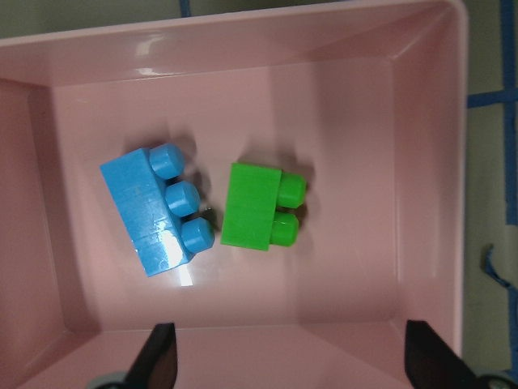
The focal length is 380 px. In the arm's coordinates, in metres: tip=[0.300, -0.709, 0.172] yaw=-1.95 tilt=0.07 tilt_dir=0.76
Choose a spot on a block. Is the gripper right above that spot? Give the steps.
Block: at (151, 206)
Where the gripper would land: (288, 244)
Offset right in the image ≈ -0.105 m
Offset up in the image ≈ 0.040 m
Image right, in the arm's axes = (cos(yaw), sin(yaw)) = (cos(-1.95), sin(-1.95)) = (-0.370, -0.929)
Image up, in the arm's axes = (-sin(yaw), cos(yaw)) = (0.929, -0.370)
Move = offset right · image right + offset up · image up = -0.105 · (-0.370, -0.929) + 0.040 · (0.929, -0.370) = (0.076, 0.083) m
Target = tip + move = (0.300, -0.709) + (0.076, 0.083) = (0.376, -0.626) m
Length of the move = √(0.076² + 0.083²) = 0.113 m
Lined up (within 0.02 m)? 0.113 ≥ 0.02, so no
